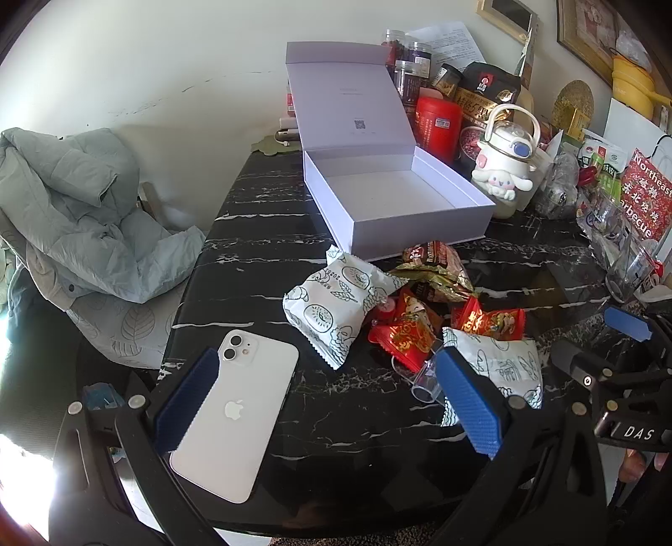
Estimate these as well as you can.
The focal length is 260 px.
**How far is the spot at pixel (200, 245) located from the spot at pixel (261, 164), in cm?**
32.6

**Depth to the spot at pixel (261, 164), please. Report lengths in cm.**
49.9

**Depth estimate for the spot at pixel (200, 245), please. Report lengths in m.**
0.677

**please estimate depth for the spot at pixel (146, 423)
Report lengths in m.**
0.054

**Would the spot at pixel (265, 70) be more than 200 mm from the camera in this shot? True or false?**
True.

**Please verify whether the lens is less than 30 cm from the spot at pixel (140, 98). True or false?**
False.

